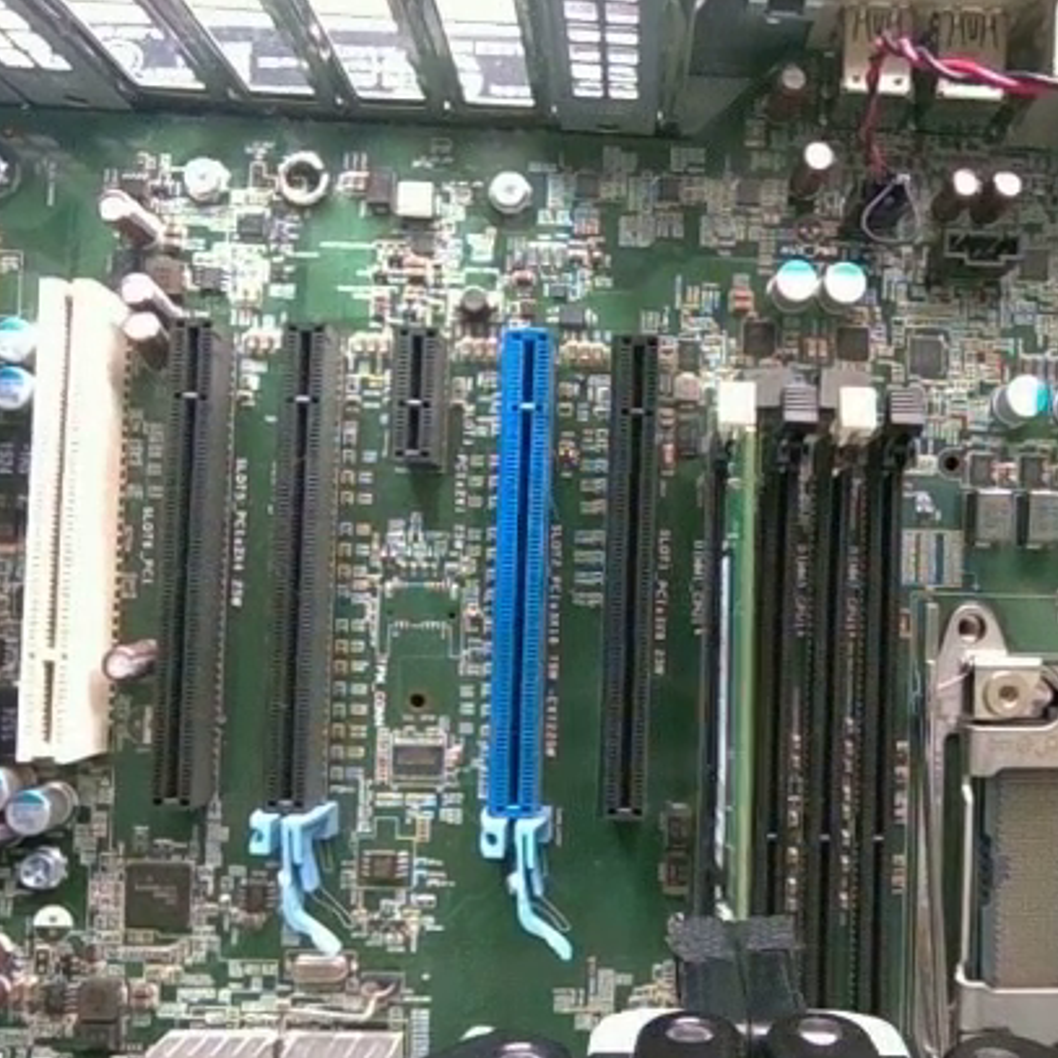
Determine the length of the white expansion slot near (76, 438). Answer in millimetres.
Roughly 85mm at its longest.

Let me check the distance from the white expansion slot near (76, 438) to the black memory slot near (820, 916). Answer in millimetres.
Roughly 164mm in a straight line.

